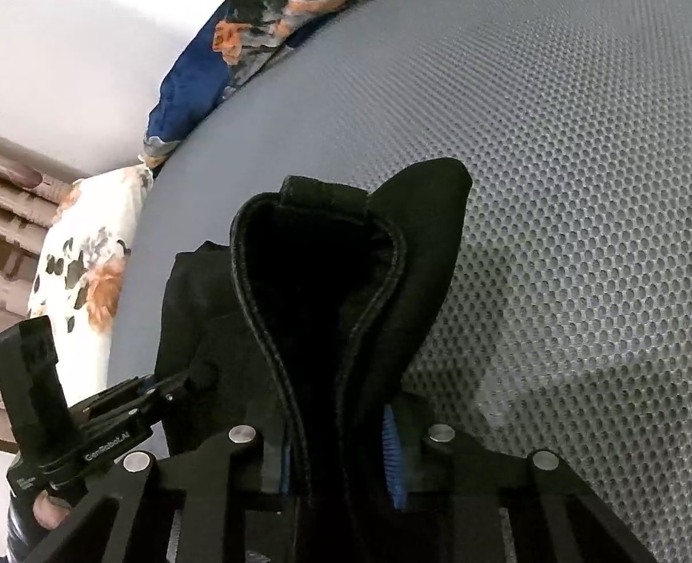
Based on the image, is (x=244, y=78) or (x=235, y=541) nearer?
(x=235, y=541)

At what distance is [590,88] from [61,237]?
1022mm

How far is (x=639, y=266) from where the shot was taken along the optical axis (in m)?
0.114

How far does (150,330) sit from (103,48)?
1.846 feet

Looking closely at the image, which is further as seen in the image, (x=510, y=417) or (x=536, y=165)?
(x=536, y=165)

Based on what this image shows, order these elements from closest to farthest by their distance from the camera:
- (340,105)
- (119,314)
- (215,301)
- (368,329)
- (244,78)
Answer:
1. (368,329)
2. (215,301)
3. (340,105)
4. (244,78)
5. (119,314)

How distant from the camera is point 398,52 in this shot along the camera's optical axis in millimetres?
257

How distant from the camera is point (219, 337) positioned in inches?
9.22

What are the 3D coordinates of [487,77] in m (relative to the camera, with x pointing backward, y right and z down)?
(-0.192, 0.094, -0.134)

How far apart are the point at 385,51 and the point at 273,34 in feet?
0.656

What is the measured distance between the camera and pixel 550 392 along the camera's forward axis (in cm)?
12.8

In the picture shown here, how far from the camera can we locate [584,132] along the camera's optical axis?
0.142 metres

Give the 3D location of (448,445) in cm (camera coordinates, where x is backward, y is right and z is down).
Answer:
(-7.4, 2.4, 3.8)

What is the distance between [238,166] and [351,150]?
7.42 inches

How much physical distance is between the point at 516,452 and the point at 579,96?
7.39 inches

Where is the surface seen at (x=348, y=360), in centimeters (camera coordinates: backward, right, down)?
(-9.4, 0.1, 2.1)

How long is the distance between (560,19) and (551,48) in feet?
0.114

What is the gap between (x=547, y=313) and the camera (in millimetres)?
140

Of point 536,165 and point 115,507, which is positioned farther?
point 536,165

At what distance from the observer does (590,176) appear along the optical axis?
13.8cm

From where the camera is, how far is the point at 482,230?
0.172m

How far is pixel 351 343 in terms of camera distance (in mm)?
96

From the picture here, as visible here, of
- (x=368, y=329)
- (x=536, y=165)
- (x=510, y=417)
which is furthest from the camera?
(x=536, y=165)
